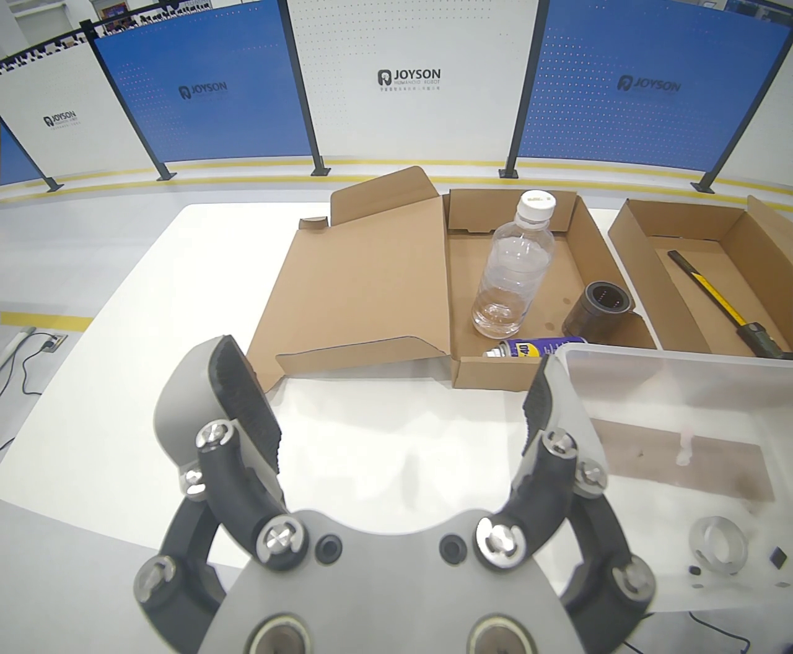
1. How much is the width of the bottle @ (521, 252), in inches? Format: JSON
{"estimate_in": 2.3}
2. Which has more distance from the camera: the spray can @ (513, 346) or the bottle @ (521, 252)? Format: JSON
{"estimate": "spray can"}
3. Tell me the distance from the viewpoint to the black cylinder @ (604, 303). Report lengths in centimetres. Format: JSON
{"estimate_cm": 35.0}
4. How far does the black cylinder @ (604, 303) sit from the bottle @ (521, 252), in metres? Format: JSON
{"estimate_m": 0.152}
